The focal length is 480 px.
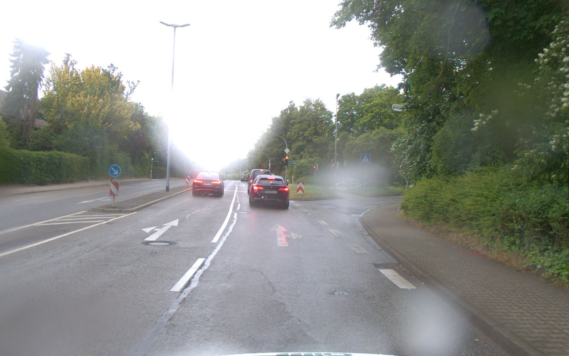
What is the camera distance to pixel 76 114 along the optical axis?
45006mm

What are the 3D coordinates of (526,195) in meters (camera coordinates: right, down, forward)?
(4.27, 0.35, 8.62)

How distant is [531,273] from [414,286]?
2050 mm

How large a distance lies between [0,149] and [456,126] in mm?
24743

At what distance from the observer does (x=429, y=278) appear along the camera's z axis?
714 cm

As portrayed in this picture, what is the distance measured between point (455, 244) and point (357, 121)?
60.9 metres

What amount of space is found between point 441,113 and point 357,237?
24.1 feet

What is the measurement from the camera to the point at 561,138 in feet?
22.9

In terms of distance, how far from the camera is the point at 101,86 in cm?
4677

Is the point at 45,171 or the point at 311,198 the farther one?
the point at 45,171

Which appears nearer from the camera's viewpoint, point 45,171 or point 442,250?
point 442,250

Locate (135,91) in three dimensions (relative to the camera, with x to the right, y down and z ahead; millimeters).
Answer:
(-16270, -8440, 50722)

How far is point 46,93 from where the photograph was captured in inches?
1796

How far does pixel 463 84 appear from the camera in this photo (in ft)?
40.7

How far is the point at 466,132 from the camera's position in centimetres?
1437

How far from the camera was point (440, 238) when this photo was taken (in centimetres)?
1208

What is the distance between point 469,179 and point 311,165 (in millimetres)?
62059

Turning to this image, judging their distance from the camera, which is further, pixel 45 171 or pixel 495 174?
pixel 45 171

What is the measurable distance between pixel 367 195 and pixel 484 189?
27881 millimetres

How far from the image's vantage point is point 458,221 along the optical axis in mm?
12193

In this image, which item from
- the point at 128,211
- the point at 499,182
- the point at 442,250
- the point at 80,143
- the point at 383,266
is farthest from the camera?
the point at 80,143

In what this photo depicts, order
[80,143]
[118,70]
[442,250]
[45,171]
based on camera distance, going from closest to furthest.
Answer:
[442,250], [45,171], [80,143], [118,70]

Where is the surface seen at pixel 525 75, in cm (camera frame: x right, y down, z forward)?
(530, -213, 1073)
